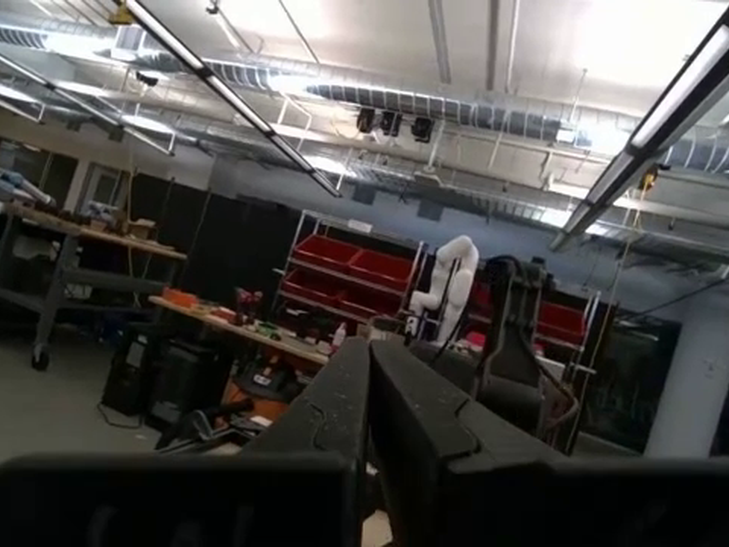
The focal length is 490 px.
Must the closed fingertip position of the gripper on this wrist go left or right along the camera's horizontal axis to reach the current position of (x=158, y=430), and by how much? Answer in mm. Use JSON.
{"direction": "left", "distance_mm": 1299}

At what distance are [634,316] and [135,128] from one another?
17.358 feet

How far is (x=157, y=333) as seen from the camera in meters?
3.228

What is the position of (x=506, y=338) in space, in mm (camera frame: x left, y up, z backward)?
(-166, -76, -590)

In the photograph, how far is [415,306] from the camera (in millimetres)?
2783

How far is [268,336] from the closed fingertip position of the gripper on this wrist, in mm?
3183

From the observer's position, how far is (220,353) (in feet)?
10.696

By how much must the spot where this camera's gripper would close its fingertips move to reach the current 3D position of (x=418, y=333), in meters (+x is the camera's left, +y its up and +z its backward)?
(-0.291, -0.312, -2.638)

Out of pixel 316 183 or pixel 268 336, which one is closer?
pixel 268 336

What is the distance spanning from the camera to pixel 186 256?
14.618ft

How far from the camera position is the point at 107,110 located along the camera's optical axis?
16.243 feet

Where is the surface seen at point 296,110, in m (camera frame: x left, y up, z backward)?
(0.656, 1.573, -4.719)

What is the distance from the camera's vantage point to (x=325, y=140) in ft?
15.515

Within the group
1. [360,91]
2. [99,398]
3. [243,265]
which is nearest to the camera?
[99,398]

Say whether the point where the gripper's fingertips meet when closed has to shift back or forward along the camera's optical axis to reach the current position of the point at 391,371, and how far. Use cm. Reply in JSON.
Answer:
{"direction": "back", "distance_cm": 2.2}

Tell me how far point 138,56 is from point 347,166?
2102 mm

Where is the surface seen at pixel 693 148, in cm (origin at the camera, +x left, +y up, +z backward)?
(-211.3, 80.7, -330.5)

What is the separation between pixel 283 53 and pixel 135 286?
2.245 metres

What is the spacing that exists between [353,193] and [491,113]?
1877 millimetres

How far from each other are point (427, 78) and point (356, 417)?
13.085 feet

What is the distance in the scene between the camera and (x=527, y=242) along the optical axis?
498.0 cm

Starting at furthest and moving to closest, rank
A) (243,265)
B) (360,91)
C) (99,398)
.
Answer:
(243,265) > (360,91) > (99,398)

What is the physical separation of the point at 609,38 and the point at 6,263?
14.057ft

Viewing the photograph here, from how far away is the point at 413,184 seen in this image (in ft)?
16.243

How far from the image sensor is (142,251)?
4.095 m

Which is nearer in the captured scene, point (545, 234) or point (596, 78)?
point (596, 78)

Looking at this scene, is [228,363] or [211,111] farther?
[211,111]
